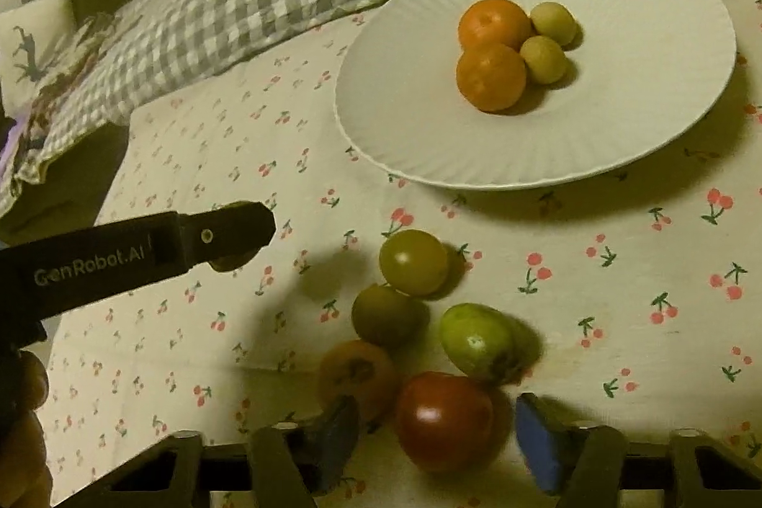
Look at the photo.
Input: What's the actual width across the dark red fruit located at column 444, row 419?
A) 1.9 cm
B) 3.7 cm
Output: B
Input: please estimate depth for the light green fruit located at column 478, row 342
A) 17.0 cm
B) 7.9 cm
C) 11.6 cm
D) 25.0 cm
Output: A
Input: Figure out whether the orange fruit located at column 355, row 377 or the dark red fruit located at column 444, row 419 is nearer the camera.
A) the orange fruit
B) the dark red fruit
Output: B
